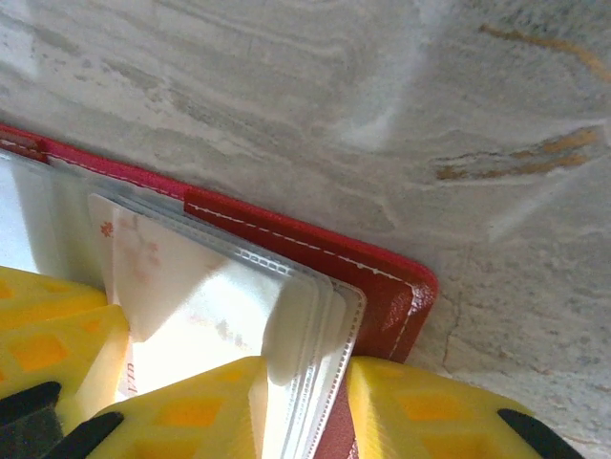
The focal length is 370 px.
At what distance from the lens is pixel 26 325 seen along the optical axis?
0.286ft

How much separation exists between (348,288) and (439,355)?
27mm

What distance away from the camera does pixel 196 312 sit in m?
0.095

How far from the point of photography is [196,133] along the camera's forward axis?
7.9 centimetres

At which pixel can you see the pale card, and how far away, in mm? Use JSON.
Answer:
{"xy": [180, 306], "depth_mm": 97}

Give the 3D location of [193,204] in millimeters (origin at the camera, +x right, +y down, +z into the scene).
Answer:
(-26, -6, 86)

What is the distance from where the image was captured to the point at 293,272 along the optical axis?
0.080m

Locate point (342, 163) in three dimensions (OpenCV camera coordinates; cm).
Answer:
(0.7, -1.2, 7.0)

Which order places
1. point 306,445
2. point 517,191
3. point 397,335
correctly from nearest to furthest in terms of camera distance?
point 517,191 < point 397,335 < point 306,445

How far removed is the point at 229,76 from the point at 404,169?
3.7 centimetres

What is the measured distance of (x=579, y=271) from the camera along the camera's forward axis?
6.4cm

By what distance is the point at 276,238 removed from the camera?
8.1cm

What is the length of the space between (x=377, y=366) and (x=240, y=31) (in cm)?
7.2

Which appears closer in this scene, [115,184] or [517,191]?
[517,191]

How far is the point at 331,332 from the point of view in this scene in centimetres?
8.4

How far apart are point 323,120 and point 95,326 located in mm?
79

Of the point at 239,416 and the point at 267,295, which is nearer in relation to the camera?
the point at 239,416

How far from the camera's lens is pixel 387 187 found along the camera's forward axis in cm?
6.9
